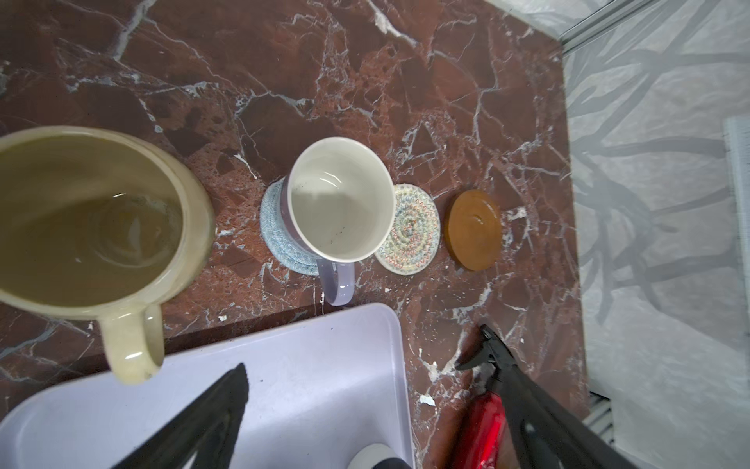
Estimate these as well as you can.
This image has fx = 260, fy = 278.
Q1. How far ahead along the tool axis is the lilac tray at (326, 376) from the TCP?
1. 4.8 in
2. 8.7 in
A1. 1

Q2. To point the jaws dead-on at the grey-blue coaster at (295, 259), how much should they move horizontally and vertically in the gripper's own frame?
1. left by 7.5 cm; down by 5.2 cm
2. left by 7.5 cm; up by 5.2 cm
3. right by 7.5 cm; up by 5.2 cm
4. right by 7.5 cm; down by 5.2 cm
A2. 1

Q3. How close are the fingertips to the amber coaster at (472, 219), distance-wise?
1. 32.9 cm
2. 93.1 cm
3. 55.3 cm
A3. 1

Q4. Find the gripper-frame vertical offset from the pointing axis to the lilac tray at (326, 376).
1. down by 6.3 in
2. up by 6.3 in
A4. 1

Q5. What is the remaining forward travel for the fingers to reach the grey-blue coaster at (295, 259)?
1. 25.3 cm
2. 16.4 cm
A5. 2

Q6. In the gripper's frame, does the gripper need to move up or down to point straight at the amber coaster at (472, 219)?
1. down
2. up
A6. 1

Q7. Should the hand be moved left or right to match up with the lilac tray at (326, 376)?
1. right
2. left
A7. 2

